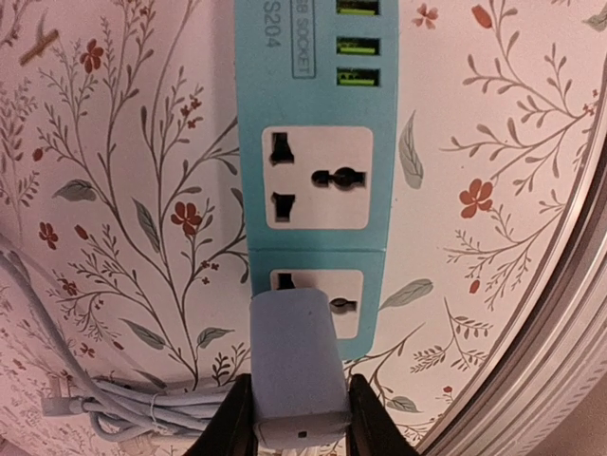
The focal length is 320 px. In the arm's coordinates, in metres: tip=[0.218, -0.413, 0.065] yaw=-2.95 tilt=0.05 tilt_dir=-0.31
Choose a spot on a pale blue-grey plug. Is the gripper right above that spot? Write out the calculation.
Pale blue-grey plug: pixel (296, 365)
Going straight down, the gripper lands at: (302, 390)
Gap right in the image ~ -0.001 m
Gap up in the image ~ 0.016 m
Image right, in the arm's axes = (cos(yaw), sin(yaw)) = (cos(-2.95), sin(-2.95)) = (-0.982, -0.190)
Image up, in the arm's axes = (-sin(yaw), cos(yaw)) = (0.190, -0.982)
Move = gap right * image right + gap up * image up = -0.001 * (-0.982, -0.190) + 0.016 * (0.190, -0.982) = (0.004, -0.016) m
Goal = tip + move = (0.218, -0.413) + (0.004, -0.016) = (0.222, -0.429) m
Distance to move = sqrt(0.004**2 + (-0.016)**2) = 0.016 m
Lined up (within 0.02 m)? 0.016 < 0.02, so yes
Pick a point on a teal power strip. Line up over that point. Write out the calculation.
Teal power strip: pixel (313, 105)
Going straight down, the gripper lands at: (302, 390)
Gap right in the image ~ 0.002 m
Gap up in the image ~ 0.080 m
Image right, in the arm's axes = (cos(yaw), sin(yaw)) = (cos(-2.95), sin(-2.95)) = (-0.982, -0.190)
Image up, in the arm's axes = (-sin(yaw), cos(yaw)) = (0.190, -0.982)
Move = gap right * image right + gap up * image up = 0.002 * (-0.982, -0.190) + 0.080 * (0.190, -0.982) = (0.013, -0.079) m
Goal = tip + move = (0.218, -0.413) + (0.013, -0.079) = (0.231, -0.492) m
Distance to move = sqrt(0.013**2 + (-0.079)**2) = 0.080 m
Lined up already (within 0.02 m)? 0.080 >= 0.02, so no
